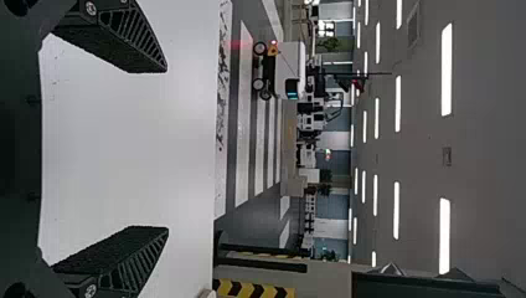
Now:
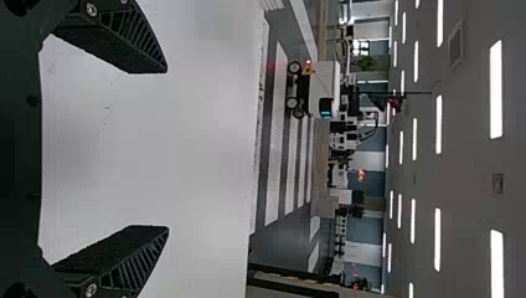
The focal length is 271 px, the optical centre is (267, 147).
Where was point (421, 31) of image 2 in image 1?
[382, 12]
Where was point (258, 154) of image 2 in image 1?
[226, 136]
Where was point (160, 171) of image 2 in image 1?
[117, 148]
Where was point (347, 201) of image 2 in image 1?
[316, 180]
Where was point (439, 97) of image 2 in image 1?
[398, 77]
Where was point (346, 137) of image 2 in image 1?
[313, 117]
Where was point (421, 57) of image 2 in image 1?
[382, 38]
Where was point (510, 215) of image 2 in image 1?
[456, 184]
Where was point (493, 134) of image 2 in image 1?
[443, 112]
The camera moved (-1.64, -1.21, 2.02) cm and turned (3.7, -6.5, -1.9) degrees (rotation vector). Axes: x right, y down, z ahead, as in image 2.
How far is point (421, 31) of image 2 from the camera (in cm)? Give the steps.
Same point in image 1: (382, 12)
Lens distortion: small
With the camera's turn undone = (382, 12) rotated by (-3.7, 6.5, 1.9) degrees = (420, 31)
Parallax in x = 420 - 421 = -1 px, too small to triangulate
Estimated depth ≈ 757.2 cm
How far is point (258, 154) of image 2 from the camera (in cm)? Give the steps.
Same point in image 1: (226, 136)
Lens distortion: small
With the camera's turn undone = (226, 136) rotated by (-3.7, 6.5, 1.9) degrees = (257, 153)
Parallax in x = 257 - 258 = -1 px, too small to triangulate
Estimated depth ≈ 284.7 cm
